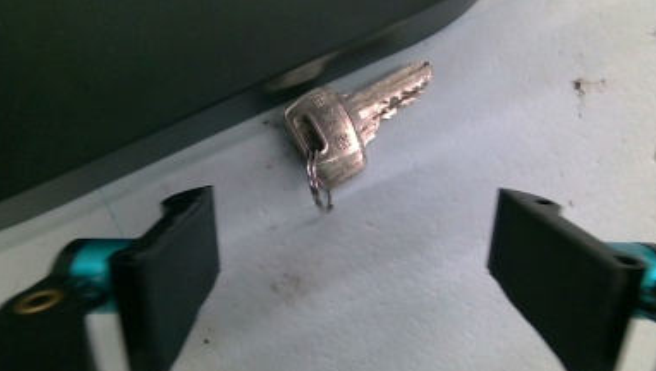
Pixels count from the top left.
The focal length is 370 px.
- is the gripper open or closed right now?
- open
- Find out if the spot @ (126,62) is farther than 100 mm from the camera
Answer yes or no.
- Yes
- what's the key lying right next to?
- a big dark object with a rounded corner
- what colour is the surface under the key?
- It's white, with a few dark specks.
